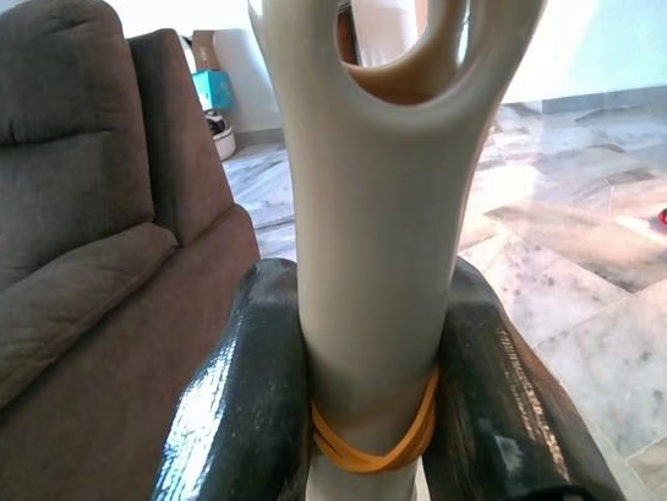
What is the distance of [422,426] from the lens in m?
0.068

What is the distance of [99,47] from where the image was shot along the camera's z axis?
813mm

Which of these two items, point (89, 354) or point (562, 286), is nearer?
point (89, 354)

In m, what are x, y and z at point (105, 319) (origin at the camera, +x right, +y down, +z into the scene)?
(-0.367, 0.110, 0.795)

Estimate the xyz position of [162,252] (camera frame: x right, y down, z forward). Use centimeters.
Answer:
(-30.5, 0.4, 88.1)

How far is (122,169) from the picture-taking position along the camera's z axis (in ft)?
2.772

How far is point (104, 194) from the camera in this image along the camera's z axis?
834mm

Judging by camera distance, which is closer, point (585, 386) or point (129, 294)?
point (129, 294)

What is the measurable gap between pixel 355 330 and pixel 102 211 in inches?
34.52

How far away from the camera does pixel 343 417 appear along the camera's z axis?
6.9cm

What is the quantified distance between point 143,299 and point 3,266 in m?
0.307

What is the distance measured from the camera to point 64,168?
826mm

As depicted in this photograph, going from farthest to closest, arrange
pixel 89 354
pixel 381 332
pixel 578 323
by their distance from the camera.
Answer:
pixel 578 323 > pixel 89 354 > pixel 381 332

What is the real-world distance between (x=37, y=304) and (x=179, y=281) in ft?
0.757

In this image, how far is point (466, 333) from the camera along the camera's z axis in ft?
0.222

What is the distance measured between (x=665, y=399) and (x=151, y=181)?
106.1cm

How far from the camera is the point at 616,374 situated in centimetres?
104.8

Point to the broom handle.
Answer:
(378,200)
